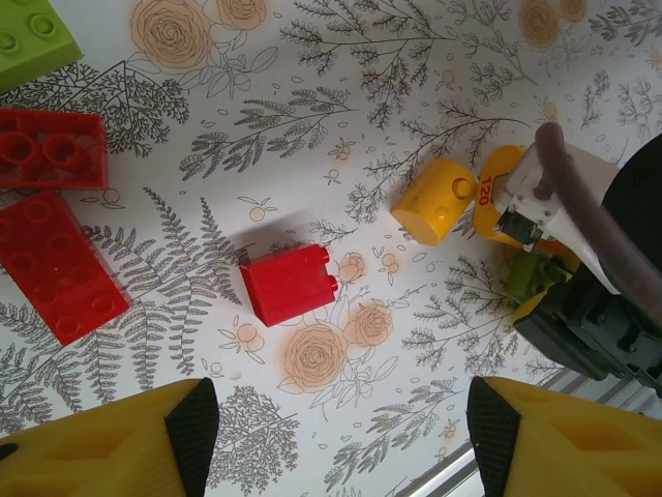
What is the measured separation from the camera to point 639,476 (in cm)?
5.7

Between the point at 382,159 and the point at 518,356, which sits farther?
the point at 518,356

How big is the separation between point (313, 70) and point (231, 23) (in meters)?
0.051

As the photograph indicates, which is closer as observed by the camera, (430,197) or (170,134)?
(170,134)

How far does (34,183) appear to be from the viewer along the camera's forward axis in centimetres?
17.0

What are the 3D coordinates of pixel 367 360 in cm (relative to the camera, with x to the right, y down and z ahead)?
(2.1, 7.0, 25.4)

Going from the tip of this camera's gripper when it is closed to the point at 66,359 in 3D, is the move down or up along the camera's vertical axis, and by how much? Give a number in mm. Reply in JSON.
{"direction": "down", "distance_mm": 20}

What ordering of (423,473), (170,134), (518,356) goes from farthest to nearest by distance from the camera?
(518,356), (423,473), (170,134)

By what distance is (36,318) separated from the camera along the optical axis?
0.190 metres

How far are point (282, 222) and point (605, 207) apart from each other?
155mm

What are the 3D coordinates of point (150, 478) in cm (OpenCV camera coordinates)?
(-2.9, 3.6, 6.3)

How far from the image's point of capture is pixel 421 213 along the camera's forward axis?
0.233 meters

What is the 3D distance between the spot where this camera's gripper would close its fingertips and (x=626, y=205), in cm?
11.4

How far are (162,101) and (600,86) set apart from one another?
33.1 cm

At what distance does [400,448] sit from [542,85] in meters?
0.282

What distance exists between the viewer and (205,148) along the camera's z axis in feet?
0.708

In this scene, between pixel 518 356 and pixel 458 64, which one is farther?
pixel 518 356

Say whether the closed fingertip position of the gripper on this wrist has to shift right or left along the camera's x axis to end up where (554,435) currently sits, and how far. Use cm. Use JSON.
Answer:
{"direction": "right", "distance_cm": 3.4}

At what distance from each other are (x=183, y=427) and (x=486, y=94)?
0.937 feet

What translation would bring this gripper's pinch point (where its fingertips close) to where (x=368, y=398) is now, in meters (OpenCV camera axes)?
(0.020, 0.060, 0.161)

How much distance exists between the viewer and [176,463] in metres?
0.072

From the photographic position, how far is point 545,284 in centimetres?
27.7

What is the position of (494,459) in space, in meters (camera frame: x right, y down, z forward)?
(0.032, 0.042, 0.080)

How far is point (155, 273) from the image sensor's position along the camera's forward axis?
0.208 metres

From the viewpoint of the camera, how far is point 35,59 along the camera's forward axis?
173 mm

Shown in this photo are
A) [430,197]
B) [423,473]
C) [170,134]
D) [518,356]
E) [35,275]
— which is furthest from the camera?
[518,356]

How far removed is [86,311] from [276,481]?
144mm
